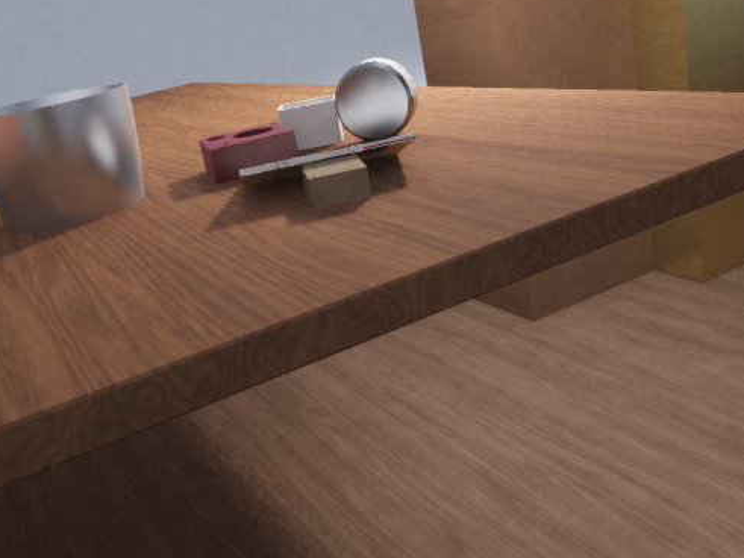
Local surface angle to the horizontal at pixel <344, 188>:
90 deg
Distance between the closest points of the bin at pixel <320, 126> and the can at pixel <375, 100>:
0.8 cm
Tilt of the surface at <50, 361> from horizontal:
0 deg
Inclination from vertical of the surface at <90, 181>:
6 deg
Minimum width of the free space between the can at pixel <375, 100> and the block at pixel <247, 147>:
5.8 cm
